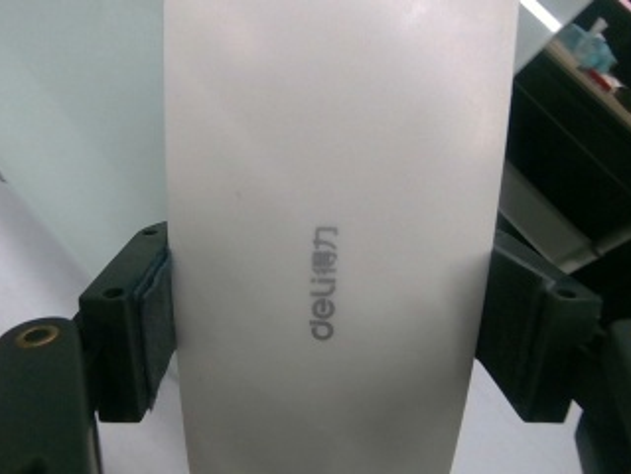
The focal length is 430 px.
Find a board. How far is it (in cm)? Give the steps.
Position in the image: (338, 99)
Endpoints: (170, 236), (491, 236)
Apparent size = 491 - 170 = 321 px
True size ~ 6.3 cm
Depth = focal length * true size / apparent size = 430 * 6.3 / 321 = 8.4 cm
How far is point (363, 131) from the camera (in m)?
0.079
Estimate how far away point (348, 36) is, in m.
0.076
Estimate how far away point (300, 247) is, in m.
0.084
